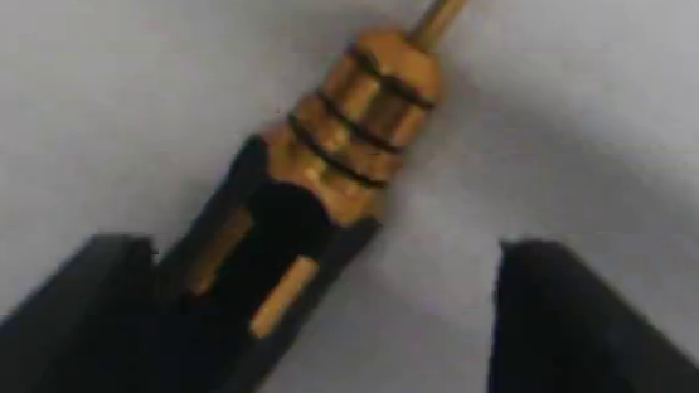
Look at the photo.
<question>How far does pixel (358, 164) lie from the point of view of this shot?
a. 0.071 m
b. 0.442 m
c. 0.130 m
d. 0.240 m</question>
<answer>c</answer>
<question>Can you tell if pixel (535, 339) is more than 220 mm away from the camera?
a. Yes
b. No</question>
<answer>b</answer>
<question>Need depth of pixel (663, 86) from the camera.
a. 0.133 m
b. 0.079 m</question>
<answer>a</answer>
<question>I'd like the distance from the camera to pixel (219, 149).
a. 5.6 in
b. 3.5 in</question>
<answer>a</answer>
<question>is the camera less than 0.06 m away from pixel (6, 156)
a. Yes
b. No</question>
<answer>b</answer>
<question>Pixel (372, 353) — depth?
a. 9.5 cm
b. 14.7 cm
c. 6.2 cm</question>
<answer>b</answer>
